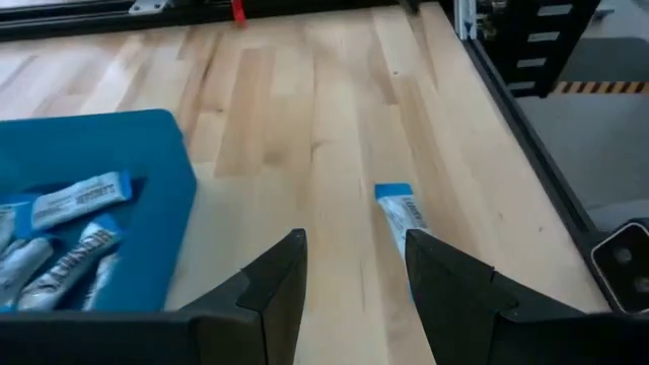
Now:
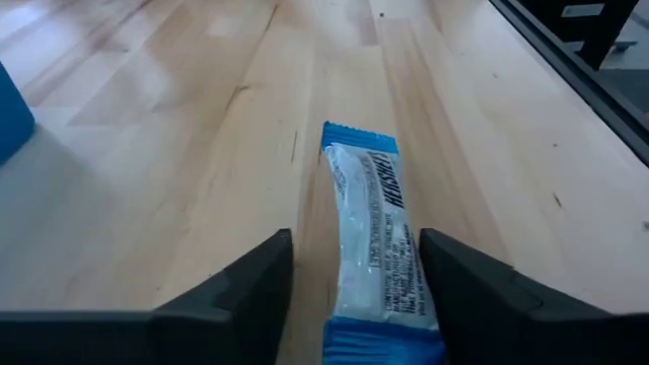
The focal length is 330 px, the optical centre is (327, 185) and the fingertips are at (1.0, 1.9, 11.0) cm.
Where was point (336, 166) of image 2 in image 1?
[393, 213]
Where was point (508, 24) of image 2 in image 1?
[479, 77]
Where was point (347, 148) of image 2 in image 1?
[392, 199]
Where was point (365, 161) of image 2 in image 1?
[404, 206]
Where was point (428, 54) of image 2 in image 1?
[430, 111]
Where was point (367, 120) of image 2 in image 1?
[398, 170]
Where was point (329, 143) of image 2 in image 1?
[382, 196]
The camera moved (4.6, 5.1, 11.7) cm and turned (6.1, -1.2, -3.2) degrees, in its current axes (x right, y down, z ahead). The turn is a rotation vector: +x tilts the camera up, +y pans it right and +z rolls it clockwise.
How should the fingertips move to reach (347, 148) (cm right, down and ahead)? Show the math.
In image 1: (392, 199)
Lens distortion: small
Without the rotation = (392, 199) rotated by (-6.1, 1.2, 3.2) degrees = (398, 238)
Shift in y = 238 - 148 = 90 px
Pixels from centre = 238 - 185 = 53 px
Depth = (focal length · move down - pixels from centre · move ahead) / shift = (330 · 5.1 - 53 · 11.7) / 90 = (1683 - 620.1) / 90 = 1062.9 / 90 = 11.8 cm
Right of the camera = (x - centre x) · depth / focal length = (347 - 327) · 11.8 / 330 = 0.7 cm
Down from the camera = (y - centre y) · depth / focal length = (148 - 185) · 11.8 / 330 = -1.3 cm
Offset = (right, down, depth) - fingertips = (0.7, -1.3, 11.8) - (1.0, 1.9, 11.0) = (-0.3, -3.2, 0.8) cm
Between the fingers? no
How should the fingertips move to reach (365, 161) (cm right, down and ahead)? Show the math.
In image 1: (404, 206)
Lens distortion: small
Without the rotation = (404, 206) rotated by (-6.1, 1.2, 3.2) degrees = (410, 246)
Shift in y = 246 - 161 = 85 px
Pixels from centre = 246 - 185 = 61 px
Depth = (focal length · move down - pixels from centre · move ahead) / shift = (330 · 5.1 - 61 · 11.7) / 85 = (1683 - 713.7) / 85 = 969.3 / 85 = 11.4 cm
Right of the camera = (x - centre x) · depth / focal length = (365 - 327) · 11.4 / 330 = 1.3 cm
Down from the camera = (y - centre y) · depth / focal length = (161 - 185) · 11.4 / 330 = -0.8 cm
Offset = (right, down, depth) - fingertips = (1.3, -0.8, 11.4) - (1.0, 1.9, 11.0) = (0.3, -2.7, 0.4) cm
Between the fingers? no
